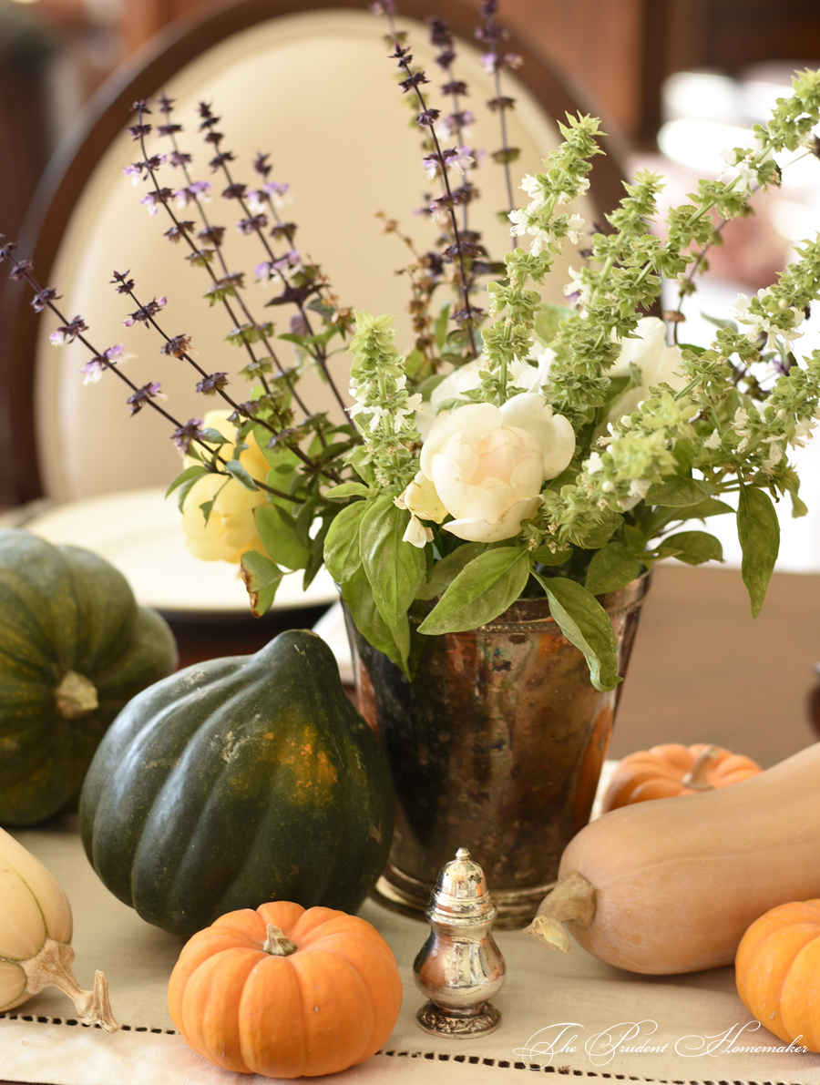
- How wide does the mini orange pumpkin seen at <285, 992> measure (centimetres)? Number only.
= 7.6
- Measure longest side of the silver salt shaker. Answer in centimetres. Number only.
= 6.4
- How far apart are the dark green acorn squash seen at <239, 790> and the silver salt shaker seen at <459, 954> in real space, point to point (centimetres)? Number only.
= 9.6
- Any idea how wide the silver salt shaker is (centimetres)? Number only.
= 2.8
- is the tarnished silver vase over 20 centimetres wide
Return a boolean.
= False
- Can you tell whether the dark green acorn squash seen at <239, 790> is broader than 20 centimetres? Return a boolean.
= False
